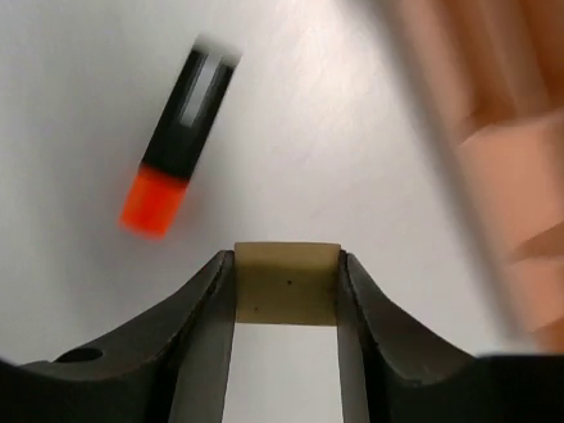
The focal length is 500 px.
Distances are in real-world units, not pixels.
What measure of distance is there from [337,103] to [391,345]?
0.731ft

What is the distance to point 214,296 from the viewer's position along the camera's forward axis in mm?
113

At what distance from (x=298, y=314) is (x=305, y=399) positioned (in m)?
0.212

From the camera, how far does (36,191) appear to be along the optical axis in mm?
282

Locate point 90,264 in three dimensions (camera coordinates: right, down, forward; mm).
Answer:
(-111, 31, 297)

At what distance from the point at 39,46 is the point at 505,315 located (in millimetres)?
318

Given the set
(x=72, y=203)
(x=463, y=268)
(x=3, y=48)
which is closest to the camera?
(x=3, y=48)

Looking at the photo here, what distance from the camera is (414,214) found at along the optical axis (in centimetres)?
30.9

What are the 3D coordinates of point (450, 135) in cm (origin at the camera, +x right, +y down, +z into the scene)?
(8.9, -4.0, 26.1)

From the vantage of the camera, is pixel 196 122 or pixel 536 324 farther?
pixel 536 324

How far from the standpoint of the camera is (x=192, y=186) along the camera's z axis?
29.0 centimetres

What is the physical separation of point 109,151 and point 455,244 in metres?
0.216

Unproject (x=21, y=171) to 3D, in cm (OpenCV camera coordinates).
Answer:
(-14.1, -2.2, 27.9)

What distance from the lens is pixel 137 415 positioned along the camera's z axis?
66mm

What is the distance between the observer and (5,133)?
10.73 inches

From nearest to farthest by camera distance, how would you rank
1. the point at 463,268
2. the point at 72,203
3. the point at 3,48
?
the point at 3,48
the point at 72,203
the point at 463,268

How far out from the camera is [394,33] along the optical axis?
0.268 meters

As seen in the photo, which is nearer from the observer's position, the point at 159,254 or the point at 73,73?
the point at 73,73

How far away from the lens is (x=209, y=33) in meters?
0.268

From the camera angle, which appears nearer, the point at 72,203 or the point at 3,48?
the point at 3,48

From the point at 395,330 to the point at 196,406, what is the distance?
0.136 feet

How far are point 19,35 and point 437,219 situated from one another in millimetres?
256

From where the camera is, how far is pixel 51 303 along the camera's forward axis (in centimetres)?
30.1
